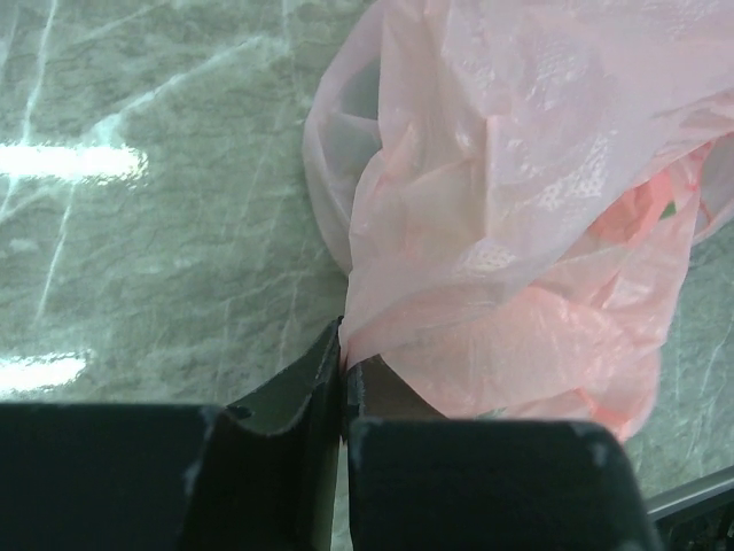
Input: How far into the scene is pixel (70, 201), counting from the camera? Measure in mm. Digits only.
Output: 183
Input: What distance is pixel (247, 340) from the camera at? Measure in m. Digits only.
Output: 0.22
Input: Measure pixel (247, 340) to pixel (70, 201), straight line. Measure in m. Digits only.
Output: 0.10
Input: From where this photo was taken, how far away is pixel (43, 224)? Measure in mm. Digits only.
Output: 180
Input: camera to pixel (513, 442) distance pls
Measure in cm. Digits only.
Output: 3
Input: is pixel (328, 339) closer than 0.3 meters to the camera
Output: yep
